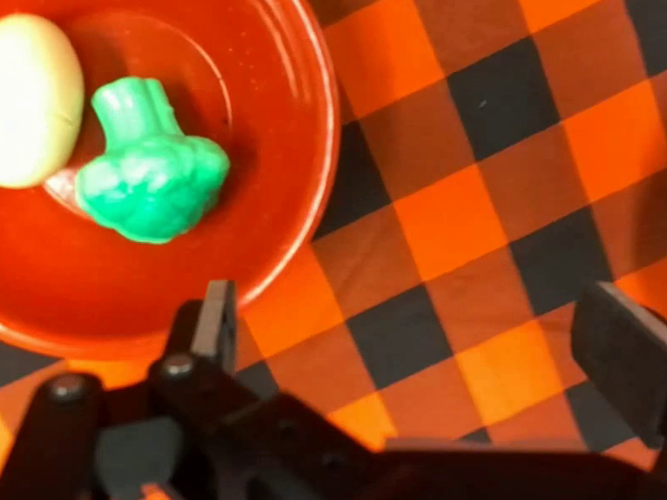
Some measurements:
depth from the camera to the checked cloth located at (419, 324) 29.0 centimeters
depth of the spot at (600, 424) 31.6 centimeters
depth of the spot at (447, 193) 27.7 centimeters
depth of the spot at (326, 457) 8.7 centimeters
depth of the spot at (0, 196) 24.3 centimeters
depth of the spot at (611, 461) 10.0 centimeters
